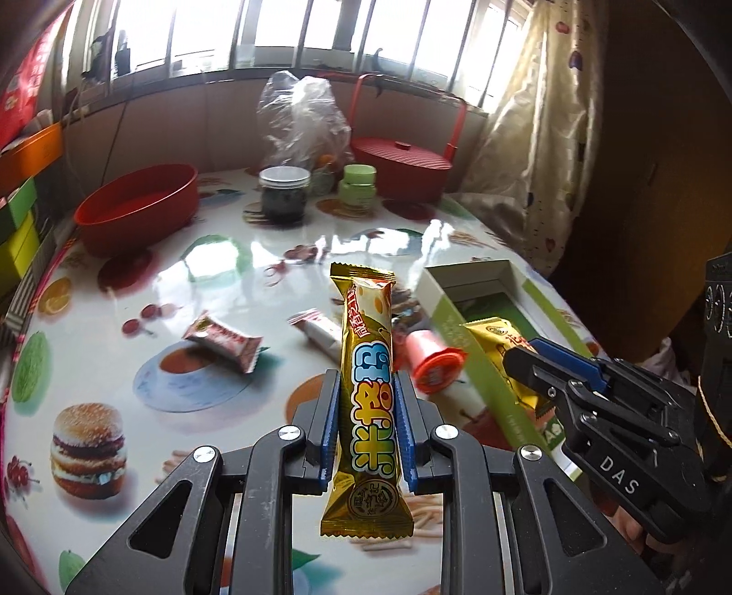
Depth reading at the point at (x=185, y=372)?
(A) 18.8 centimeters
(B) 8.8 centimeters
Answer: A
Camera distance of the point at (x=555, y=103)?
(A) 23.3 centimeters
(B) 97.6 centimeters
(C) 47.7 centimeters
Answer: C
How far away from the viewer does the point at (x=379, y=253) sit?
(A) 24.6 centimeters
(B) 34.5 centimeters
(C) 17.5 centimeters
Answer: B
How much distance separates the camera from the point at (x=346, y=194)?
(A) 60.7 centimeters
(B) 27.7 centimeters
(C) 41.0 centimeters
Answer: C
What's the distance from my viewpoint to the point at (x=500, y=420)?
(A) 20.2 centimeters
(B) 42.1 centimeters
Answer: A
